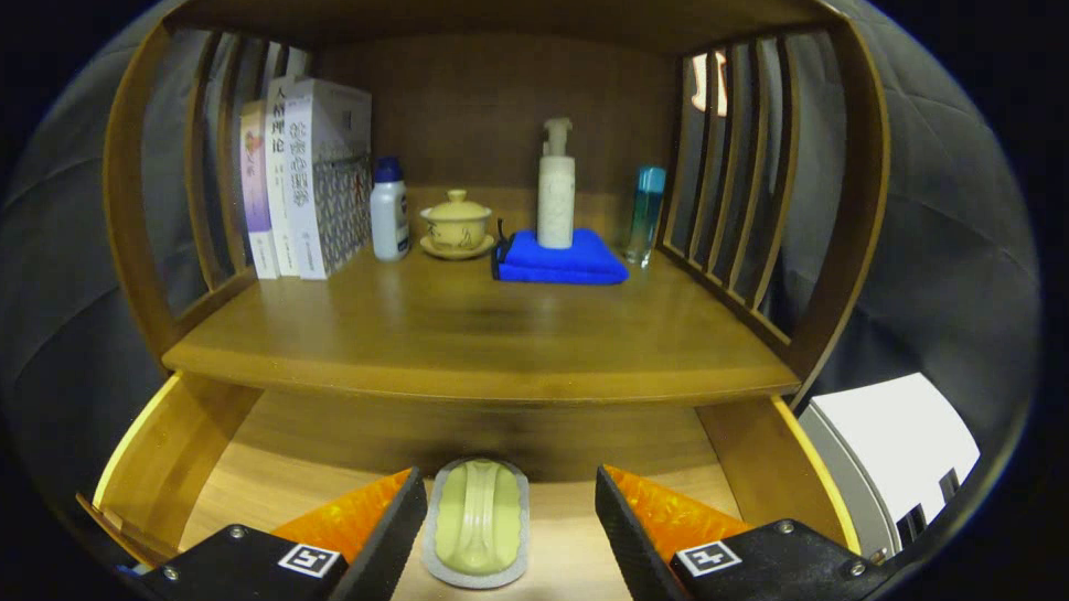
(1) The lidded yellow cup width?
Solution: 7.5 cm
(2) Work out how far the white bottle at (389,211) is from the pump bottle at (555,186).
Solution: 18.9 cm
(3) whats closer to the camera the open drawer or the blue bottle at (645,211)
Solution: the open drawer
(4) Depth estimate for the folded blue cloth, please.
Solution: 37.3 cm
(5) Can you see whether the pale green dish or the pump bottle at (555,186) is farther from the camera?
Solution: the pump bottle
